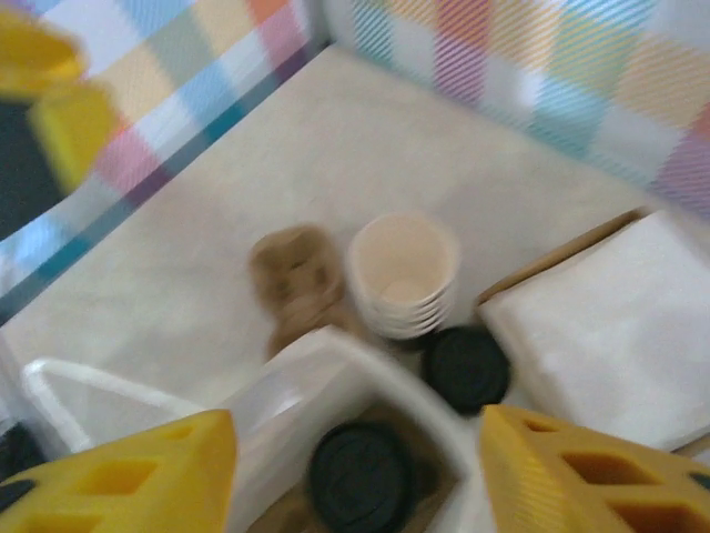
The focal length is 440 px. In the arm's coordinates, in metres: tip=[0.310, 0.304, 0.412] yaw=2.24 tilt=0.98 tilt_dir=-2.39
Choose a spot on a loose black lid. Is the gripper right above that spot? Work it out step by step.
Loose black lid: at (466, 370)
Where the gripper would land: (402, 491)
Error right in the picture: about 0.065 m
Error up in the picture: about 0.107 m
Picture right, in the arm's axes = (cos(yaw), sin(yaw)) = (cos(2.24), sin(2.24)) = (-0.620, 0.784)
Picture up, in the arm's axes = (-sin(yaw), cos(yaw)) = (-0.784, -0.620)
Move = error right * picture right + error up * picture up = 0.065 * (-0.620, 0.784) + 0.107 * (-0.784, -0.620) = (-0.124, -0.015) m
Target = tip + move = (0.310, 0.304) + (-0.124, -0.015) = (0.186, 0.289) m
Length of the move = sqrt((-0.124)^2 + (-0.015)^2) = 0.125 m
Lined up (within 0.02 m)? 0.125 >= 0.02, so no
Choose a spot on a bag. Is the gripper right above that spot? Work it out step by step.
Bag: at (300, 383)
Where the gripper would land: (402, 491)
Error right in the picture: about -0.058 m
Error up in the picture: about 0.059 m
Picture right, in the arm's axes = (cos(yaw), sin(yaw)) = (cos(2.24), sin(2.24)) = (-0.620, 0.784)
Picture up, in the arm's axes = (-sin(yaw), cos(yaw)) = (-0.784, -0.620)
Move = error right * picture right + error up * picture up = -0.058 * (-0.620, 0.784) + 0.059 * (-0.784, -0.620) = (-0.010, -0.082) m
Target = tip + move = (0.310, 0.304) + (-0.010, -0.082) = (0.300, 0.222) m
Length of the move = sqrt((-0.010)^2 + (-0.082)^2) = 0.083 m
Lined up (within 0.02 m)? 0.083 >= 0.02, so no
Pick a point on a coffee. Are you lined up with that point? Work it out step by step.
Coffee: at (361, 476)
Where the gripper would land: (402, 491)
Error right in the picture: about -0.030 m
Error up in the picture: about 0.011 m
Picture right, in the arm's axes = (cos(yaw), sin(yaw)) = (cos(2.24), sin(2.24)) = (-0.620, 0.784)
Picture up, in the arm's axes = (-sin(yaw), cos(yaw)) = (-0.784, -0.620)
Move = error right * picture right + error up * picture up = -0.030 * (-0.620, 0.784) + 0.011 * (-0.784, -0.620) = (0.010, -0.030) m
Target = tip + move = (0.310, 0.304) + (0.010, -0.030) = (0.320, 0.274) m
Length of the move = sqrt(0.010^2 + (-0.030)^2) = 0.032 m
Lined up (within 0.02 m)? 0.032 >= 0.02, so no
